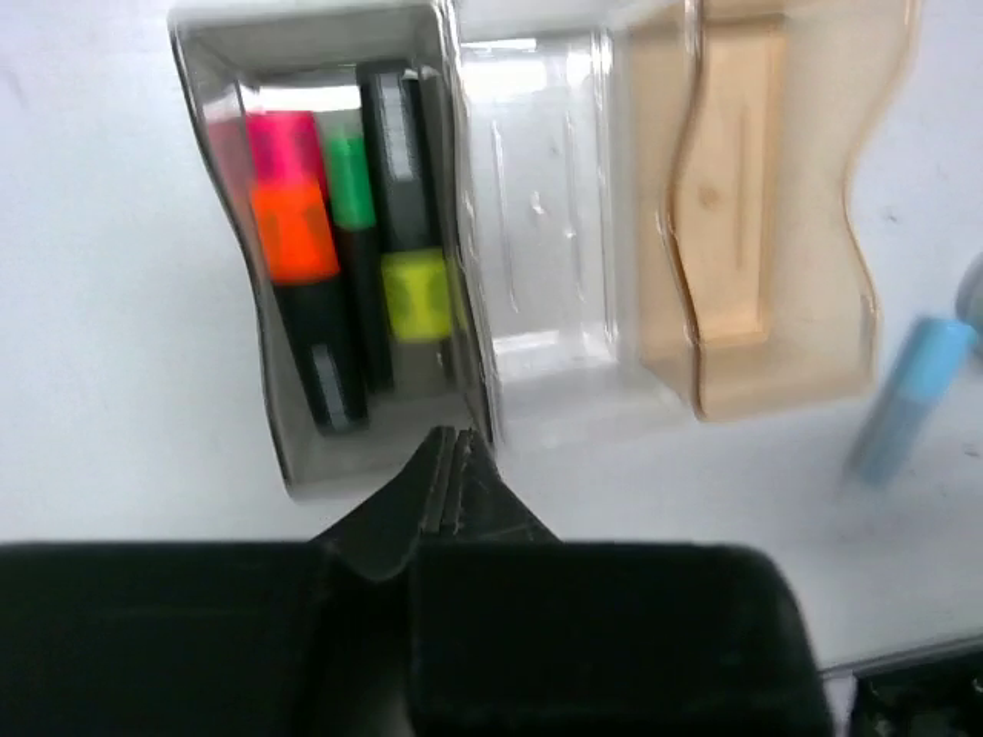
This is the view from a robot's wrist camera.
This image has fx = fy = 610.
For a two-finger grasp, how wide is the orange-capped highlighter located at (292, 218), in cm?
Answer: Best guess: 2.5 centimetres.
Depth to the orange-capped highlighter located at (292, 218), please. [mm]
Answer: Looks like 220 millimetres.
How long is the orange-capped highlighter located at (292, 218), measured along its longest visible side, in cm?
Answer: Around 10.2 centimetres, longest side.
